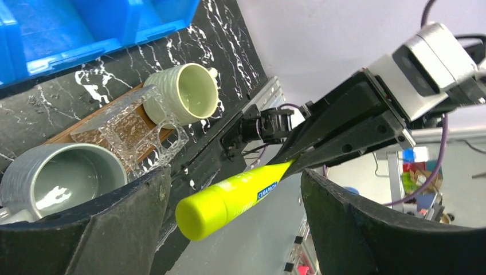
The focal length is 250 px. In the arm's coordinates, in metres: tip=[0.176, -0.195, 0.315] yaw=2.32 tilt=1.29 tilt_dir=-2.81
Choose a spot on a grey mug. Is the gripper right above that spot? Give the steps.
Grey mug: at (61, 174)
Going straight down, the gripper lands at: (60, 179)
Error right in the image ~ 0.000 m
Error up in the image ~ 0.006 m
Image right, in the arm's axes = (cos(yaw), sin(yaw)) = (cos(2.32), sin(2.32)) = (-0.681, 0.732)
Image up, in the arm's axes = (-sin(yaw), cos(yaw)) = (-0.732, -0.681)
Move = error right * image right + error up * image up = 0.000 * (-0.681, 0.732) + 0.006 * (-0.732, -0.681) = (-0.004, -0.004) m
Target = tip + move = (0.176, -0.195) + (-0.004, -0.004) = (0.172, -0.199) m
Length of the move = sqrt((-0.004)**2 + (-0.004)**2) = 0.006 m
Lined up (within 0.02 m)? 0.006 < 0.02, so yes
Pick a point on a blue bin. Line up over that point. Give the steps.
Blue bin: at (59, 32)
Going straight down, the gripper lands at: (60, 179)
Error right in the image ~ -0.017 m
Error up in the image ~ 0.203 m
Image right, in the arm's axes = (cos(yaw), sin(yaw)) = (cos(2.32), sin(2.32)) = (-0.681, 0.732)
Image up, in the arm's axes = (-sin(yaw), cos(yaw)) = (-0.732, -0.681)
Move = error right * image right + error up * image up = -0.017 * (-0.681, 0.732) + 0.203 * (-0.732, -0.681) = (-0.137, -0.151) m
Target = tip + move = (0.176, -0.195) + (-0.137, -0.151) = (0.039, -0.346) m
Length of the move = sqrt((-0.137)**2 + (-0.151)**2) = 0.204 m
Lined up before moving (within 0.02 m)? 0.204 >= 0.02, so no
